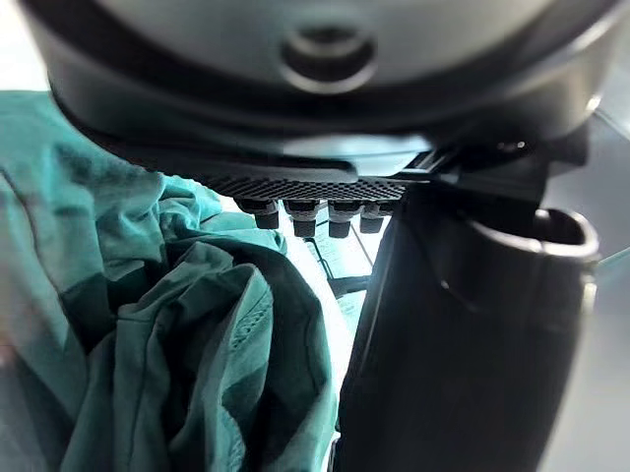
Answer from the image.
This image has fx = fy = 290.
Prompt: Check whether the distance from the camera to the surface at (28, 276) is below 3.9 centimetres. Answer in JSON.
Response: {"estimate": false}

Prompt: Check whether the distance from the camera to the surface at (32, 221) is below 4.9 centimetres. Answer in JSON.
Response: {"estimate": false}

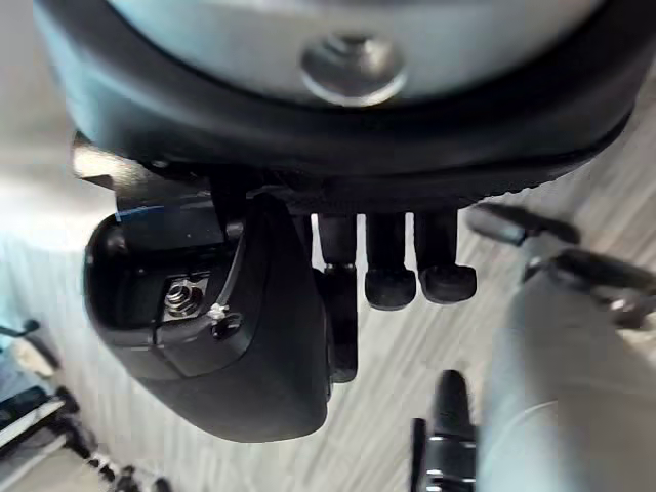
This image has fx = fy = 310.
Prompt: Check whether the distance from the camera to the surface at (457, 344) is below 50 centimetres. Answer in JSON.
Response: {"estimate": false}

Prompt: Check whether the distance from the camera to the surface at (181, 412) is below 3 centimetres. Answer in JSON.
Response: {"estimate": false}

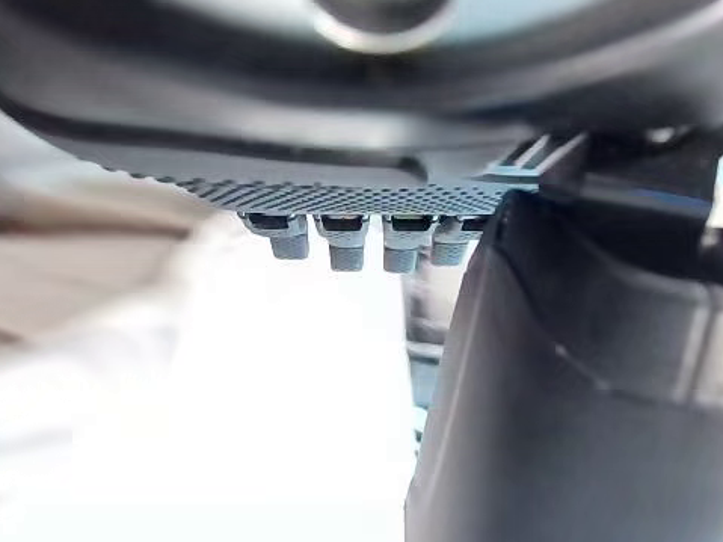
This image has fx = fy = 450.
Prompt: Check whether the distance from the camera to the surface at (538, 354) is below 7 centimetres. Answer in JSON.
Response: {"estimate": true}

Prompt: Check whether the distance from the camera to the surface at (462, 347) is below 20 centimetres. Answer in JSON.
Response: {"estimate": true}

